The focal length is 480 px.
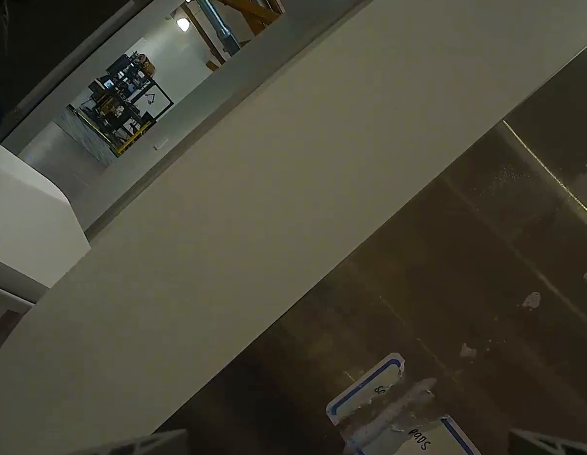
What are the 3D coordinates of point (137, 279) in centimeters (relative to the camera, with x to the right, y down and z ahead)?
(-16.4, 5.1, 50.5)

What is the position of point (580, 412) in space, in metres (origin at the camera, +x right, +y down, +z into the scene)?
(0.151, 0.094, 0.219)

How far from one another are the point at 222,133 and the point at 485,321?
0.397 m

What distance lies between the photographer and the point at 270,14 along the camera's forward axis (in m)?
4.350

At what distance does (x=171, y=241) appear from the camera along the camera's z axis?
512mm

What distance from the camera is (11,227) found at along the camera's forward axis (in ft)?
2.221

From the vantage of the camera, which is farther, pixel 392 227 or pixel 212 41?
pixel 212 41

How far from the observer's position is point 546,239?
28.1cm

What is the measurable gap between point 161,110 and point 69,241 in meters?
3.959

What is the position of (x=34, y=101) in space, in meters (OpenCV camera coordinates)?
(-0.892, -0.442, 1.681)

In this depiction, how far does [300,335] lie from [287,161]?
225 millimetres

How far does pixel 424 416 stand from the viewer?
0.255m

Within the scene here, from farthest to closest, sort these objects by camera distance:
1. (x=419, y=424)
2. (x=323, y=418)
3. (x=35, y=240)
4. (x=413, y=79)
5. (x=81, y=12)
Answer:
(x=81, y=12), (x=35, y=240), (x=413, y=79), (x=323, y=418), (x=419, y=424)

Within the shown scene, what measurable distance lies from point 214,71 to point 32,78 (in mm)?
3104

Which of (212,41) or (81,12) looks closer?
(81,12)

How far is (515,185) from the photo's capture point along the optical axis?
1.021ft

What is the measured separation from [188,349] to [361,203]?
203mm

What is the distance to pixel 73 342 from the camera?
1.631 ft

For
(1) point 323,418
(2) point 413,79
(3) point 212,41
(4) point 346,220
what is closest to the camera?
(1) point 323,418

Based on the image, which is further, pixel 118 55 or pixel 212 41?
pixel 212 41

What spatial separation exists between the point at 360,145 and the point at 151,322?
264mm

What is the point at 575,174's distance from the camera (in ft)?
0.971

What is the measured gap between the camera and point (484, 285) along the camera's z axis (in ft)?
0.926
